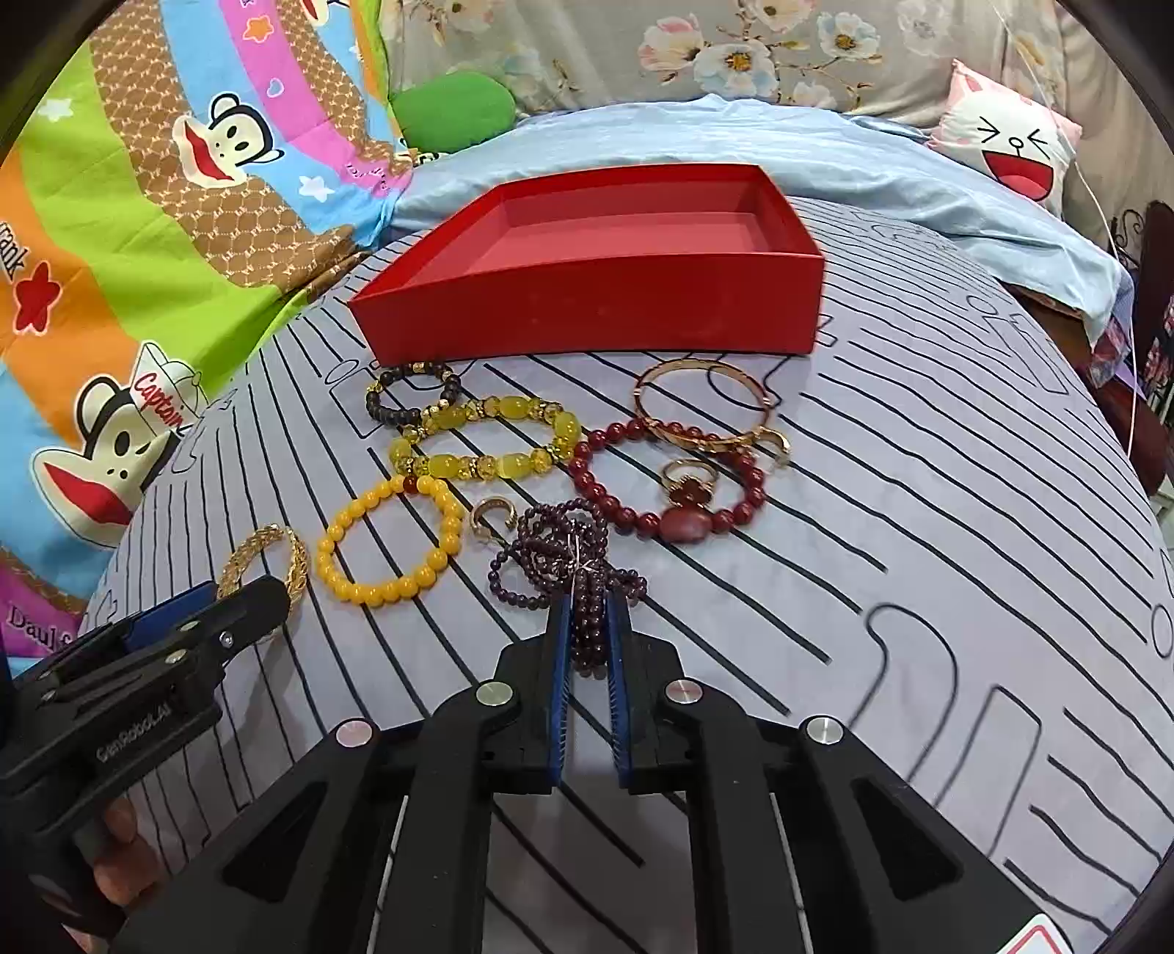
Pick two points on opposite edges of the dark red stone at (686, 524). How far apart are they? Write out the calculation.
Real span ~ 1.7 cm
Edge pixels: (660, 524), (712, 524)
Span in pixels = 712 - 660 = 52 px
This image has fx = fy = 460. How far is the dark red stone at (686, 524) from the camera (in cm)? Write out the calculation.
Distance = focal length * real span / span in pixels = 460 * 1.7 / 52 = 15.0 cm
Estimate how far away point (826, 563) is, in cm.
12.8
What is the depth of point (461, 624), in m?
0.139
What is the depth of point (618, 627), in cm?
10.2
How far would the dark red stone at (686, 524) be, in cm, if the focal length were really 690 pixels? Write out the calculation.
Distance = focal length * real span / span in pixels = 690 * 1.7 / 52 = 22.6 cm
